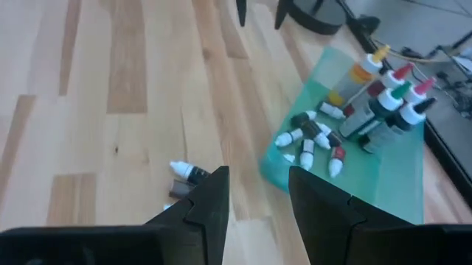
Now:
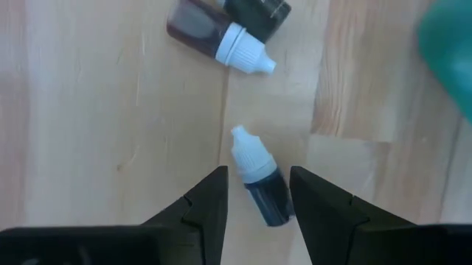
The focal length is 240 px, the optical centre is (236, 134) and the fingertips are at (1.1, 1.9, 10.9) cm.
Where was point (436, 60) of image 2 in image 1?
[272, 178]
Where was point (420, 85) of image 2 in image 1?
[272, 189]
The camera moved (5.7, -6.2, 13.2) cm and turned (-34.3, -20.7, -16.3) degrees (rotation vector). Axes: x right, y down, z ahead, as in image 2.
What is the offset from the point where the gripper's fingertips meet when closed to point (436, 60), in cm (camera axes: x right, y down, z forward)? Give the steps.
Match in image 1: (272, 178)
Lens distortion: small
Corrected for the turn = (272, 178) rotated by (34.3, 20.7, 16.3) degrees = (384, 49)
Shift in x = 384 - 436 = -52 px
Pixels from centre = 384 - 236 = 148 px
Depth = (focal length * move right - pixels from centre * move ahead) / shift = (240 * 5.7 - 148 * 13.2) / (-52) = (1368 - 1953.6) / (-52) = -585.6 / (-52) = 11.3 cm
Right of the camera: about 9.6 cm
Down from the camera: about -3.5 cm
Offset = (right, down, depth) - fingertips = (9.6, -3.5, 11.3) - (1.1, 1.9, 10.9) = (8.5, -5.4, 0.4) cm
Between the fingers? no
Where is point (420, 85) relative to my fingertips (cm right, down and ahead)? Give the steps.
Match in image 1: (272, 189)
Lens distortion: too large to triangulate
Depth by eye: about 12.1 cm
Right of the camera = (x - centre x) * depth / focal length = (420 - 236) * 12.1 / 240 = 9.3 cm
Down from the camera = (y - centre y) * depth / focal length = (85 - 134) * 12.1 / 240 = -2.5 cm
Offset = (right, down, depth) - fingertips = (9.3, -2.5, 12.1) - (1.1, 1.9, 10.9) = (8.2, -4.4, 1.2) cm
Between the fingers? no
